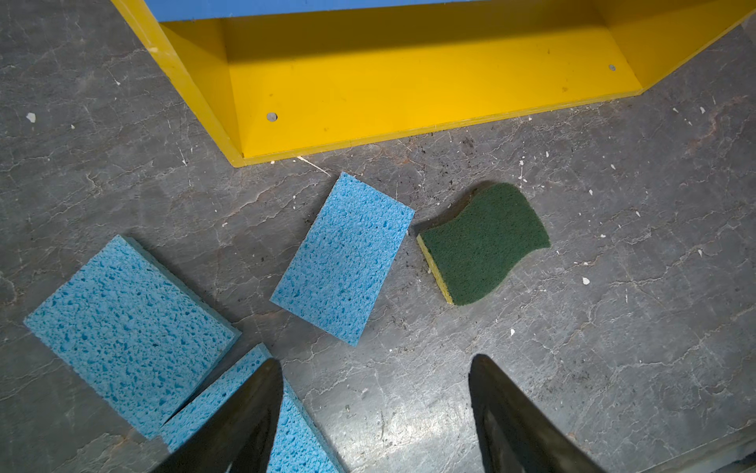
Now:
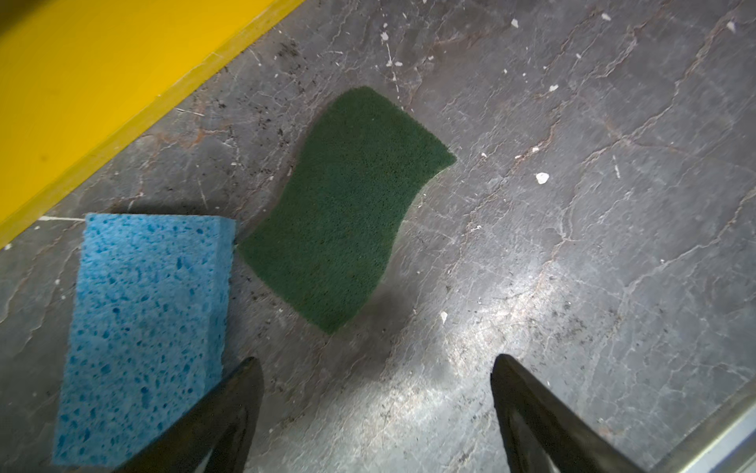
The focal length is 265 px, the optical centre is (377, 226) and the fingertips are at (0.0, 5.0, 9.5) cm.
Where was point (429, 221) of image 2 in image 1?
[518, 273]
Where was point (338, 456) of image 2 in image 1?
[426, 386]
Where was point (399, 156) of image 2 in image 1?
[525, 229]
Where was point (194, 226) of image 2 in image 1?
[399, 209]
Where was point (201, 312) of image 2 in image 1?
[388, 257]
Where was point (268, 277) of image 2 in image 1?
[439, 256]
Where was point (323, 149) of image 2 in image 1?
[486, 205]
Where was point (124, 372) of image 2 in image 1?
[332, 268]
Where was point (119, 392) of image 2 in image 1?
[325, 278]
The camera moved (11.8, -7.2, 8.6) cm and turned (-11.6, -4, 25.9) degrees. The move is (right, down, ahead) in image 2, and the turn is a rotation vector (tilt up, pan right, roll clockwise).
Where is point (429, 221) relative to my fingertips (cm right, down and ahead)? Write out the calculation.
Match in image 1: (518, 273)
Lens distortion: small
Without the rotation = (518, 273) rotated by (11.6, 4, -25.9) degrees = (538, 148)
Parallax in x = 538 - 429 = 109 px
Pixels from centre = 538 - 377 = 161 px
Depth = (focal length * move right - pixels from centre * move ahead) / parallax = (265 * 11.8 - 161 * 8.6) / 109 = (3127 - 1384.6) / 109 = 1742.4 / 109 = 16.0 cm
Right of the camera = (x - centre x) * depth / focal length = (429 - 377) * 16.0 / 265 = 3.1 cm
Down from the camera = (y - centre y) * depth / focal length = (221 - 226) * 16.0 / 265 = -0.3 cm
From the fingertips = (right, down, depth) - fingertips = (3.1, -0.3, 16.0) - (0.0, 5.0, 9.5) = (3.1, -5.3, 6.5) cm
If I closed now, would that point be between the fingertips? no
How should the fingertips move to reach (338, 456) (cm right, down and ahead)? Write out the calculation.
Match in image 1: (426, 386)
Lens distortion: small
Without the rotation = (426, 386) rotated by (11.6, 4, -25.9) degrees = (490, 286)
Parallax in y = 286 - 456 = -170 px
Pixels from centre = 286 - 226 = 60 px
Depth = (focal length * move down - pixels from centre * move ahead) / parallax = (265 * (-7.2) - 60 * 8.6) / (-170) = (-1908 - 516) / (-170) = -2424 / (-170) = 14.3 cm
Right of the camera ~ -2.1 cm
Down from the camera ~ 11.6 cm
From the fingertips = (right, down, depth) - fingertips = (-2.1, 11.6, 14.3) - (0.0, 5.0, 9.5) = (-2.1, 6.6, 4.8) cm
If I closed now, would that point be between the fingertips? no
